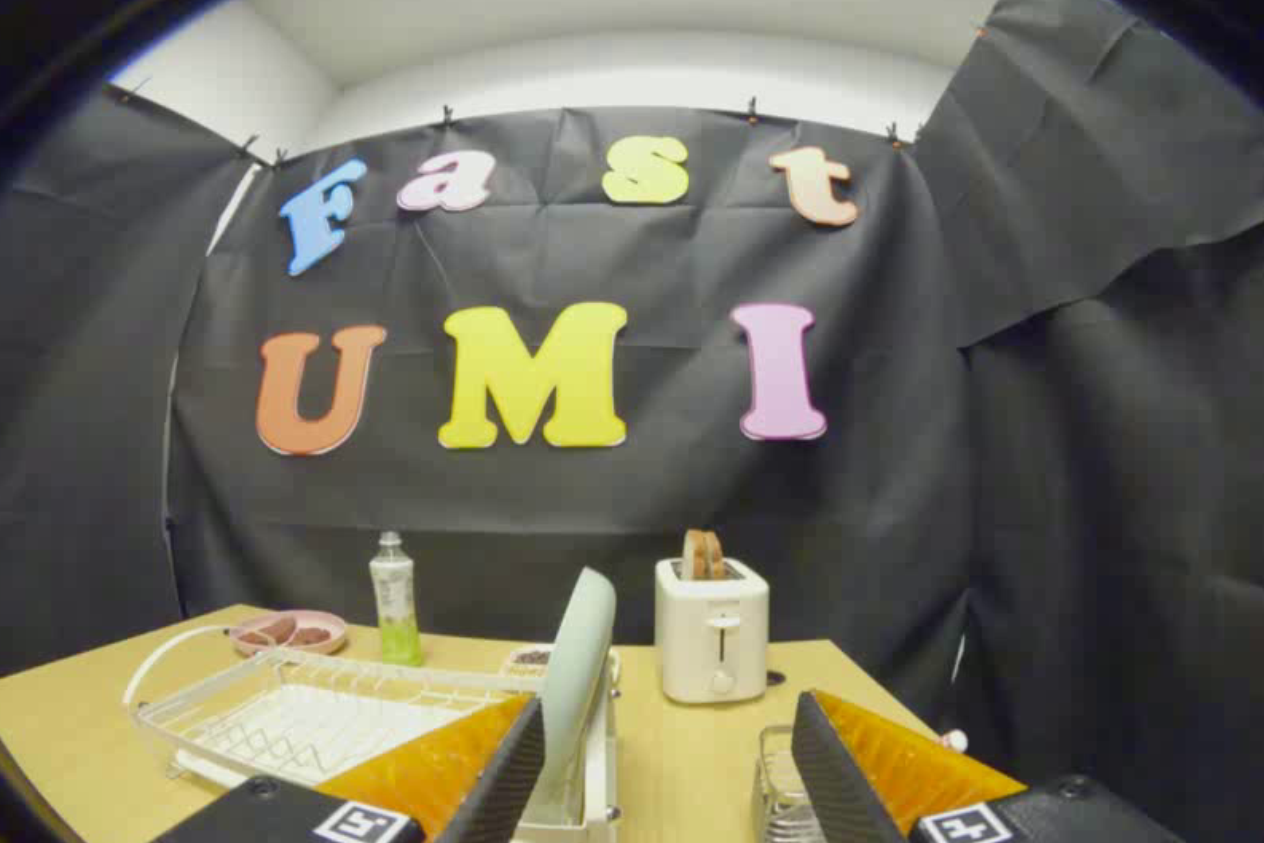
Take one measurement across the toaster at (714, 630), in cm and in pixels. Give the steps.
True span ≈ 12.3 cm
Opposite edges: (657, 630), (767, 630)
Apparent span = 767 − 657 = 110 px
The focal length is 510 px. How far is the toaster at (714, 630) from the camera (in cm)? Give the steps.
Distance from the camera = focal length × true span / apparent span = 510 × 12.3 / 110 = 57.0 cm
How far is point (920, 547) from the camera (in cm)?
94.7
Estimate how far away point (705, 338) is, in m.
0.96
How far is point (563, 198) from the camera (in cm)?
92.5
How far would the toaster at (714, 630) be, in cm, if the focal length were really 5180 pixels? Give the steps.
Distance from the camera = focal length × true span / apparent span = 5180 × 12.3 / 110 = 579.2 cm
